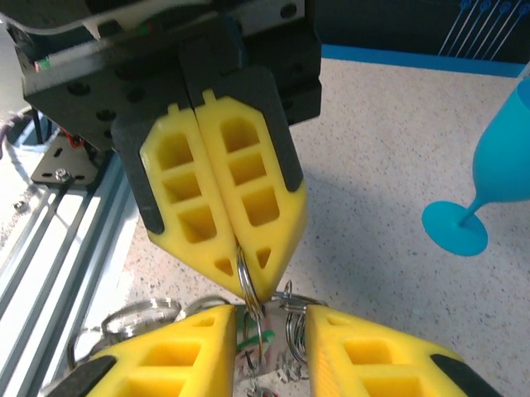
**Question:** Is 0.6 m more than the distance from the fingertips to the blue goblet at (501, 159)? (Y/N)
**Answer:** Y.

